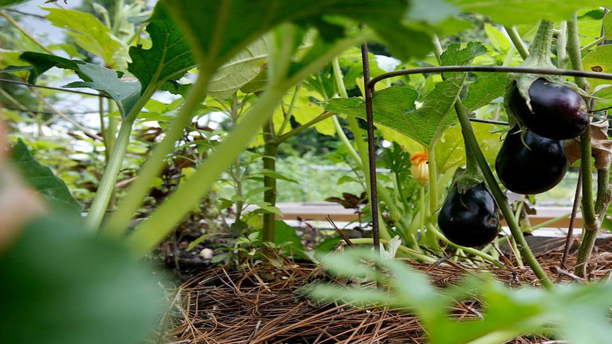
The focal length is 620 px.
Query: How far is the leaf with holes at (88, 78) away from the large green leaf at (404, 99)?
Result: about 346 mm
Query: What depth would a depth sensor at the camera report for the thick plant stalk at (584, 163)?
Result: about 623 mm
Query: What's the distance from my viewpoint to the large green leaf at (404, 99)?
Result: about 697 mm
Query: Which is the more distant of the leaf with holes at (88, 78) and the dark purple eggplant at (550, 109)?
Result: the leaf with holes
